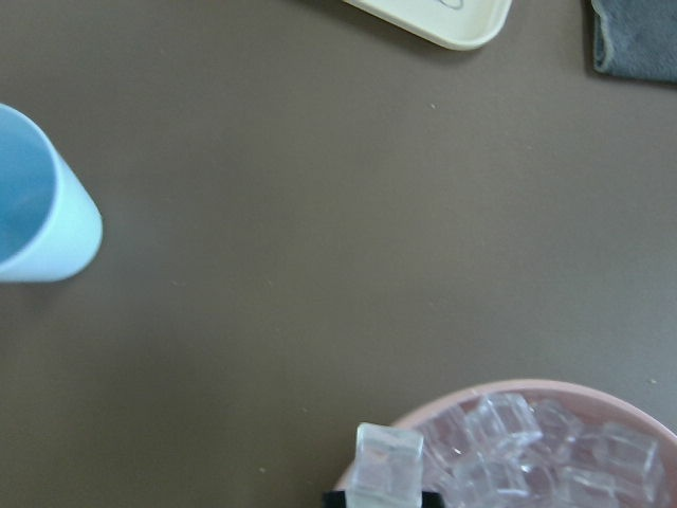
**Work out how far the surface at column 519, row 60 is from the camera's viewpoint. Tell me briefly.**
The z-distance from the camera to the surface at column 519, row 60 is 34.4 centimeters.

**Work out how far the surface at column 295, row 329 is from the camera's viewpoint. Tell me briefly.**
The z-distance from the camera to the surface at column 295, row 329 is 29.0 centimeters.

**Work out how far the surface at column 241, row 187 is from the camera's viewpoint. Tell me briefly.**
The z-distance from the camera to the surface at column 241, row 187 is 30.1 centimeters.

**Work out how far the surface at column 132, row 87 is from the camera's viewpoint. Tell me briefly.**
The z-distance from the camera to the surface at column 132, row 87 is 30.3 centimeters.

**Work out how far the surface at column 326, row 441 is from the camera's viewpoint. Tell me briefly.**
The z-distance from the camera to the surface at column 326, row 441 is 28.1 centimeters.

**Work out how far the surface at column 420, row 143 is from the camera's viewpoint. Tell me briefly.**
The z-distance from the camera to the surface at column 420, row 143 is 32.3 centimeters.

